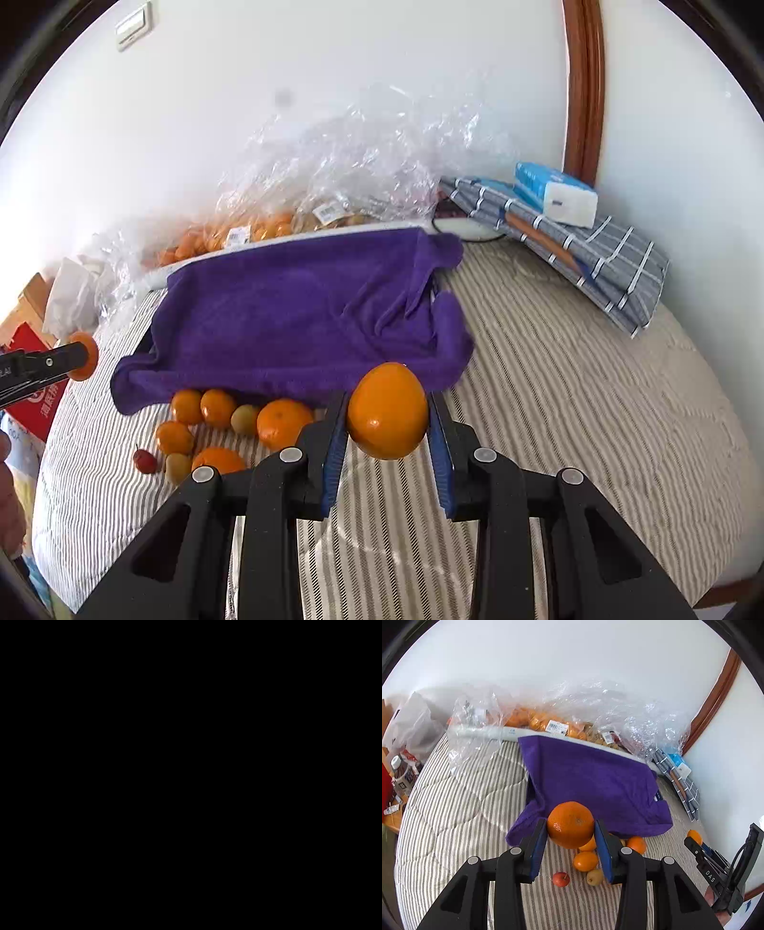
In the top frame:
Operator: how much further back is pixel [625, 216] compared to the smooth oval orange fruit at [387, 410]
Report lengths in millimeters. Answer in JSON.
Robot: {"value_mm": 287}
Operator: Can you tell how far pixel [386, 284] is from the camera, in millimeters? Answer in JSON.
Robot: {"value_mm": 312}
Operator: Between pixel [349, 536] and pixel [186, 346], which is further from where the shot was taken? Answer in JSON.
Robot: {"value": "pixel [186, 346]"}
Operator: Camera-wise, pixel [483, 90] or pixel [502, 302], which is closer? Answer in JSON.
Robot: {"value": "pixel [502, 302]"}
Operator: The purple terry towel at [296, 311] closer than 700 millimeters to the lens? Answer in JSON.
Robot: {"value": true}
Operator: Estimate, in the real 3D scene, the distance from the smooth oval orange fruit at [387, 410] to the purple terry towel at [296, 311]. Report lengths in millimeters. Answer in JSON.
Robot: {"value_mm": 228}
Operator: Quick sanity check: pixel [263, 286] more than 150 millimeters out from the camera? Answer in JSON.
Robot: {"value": true}
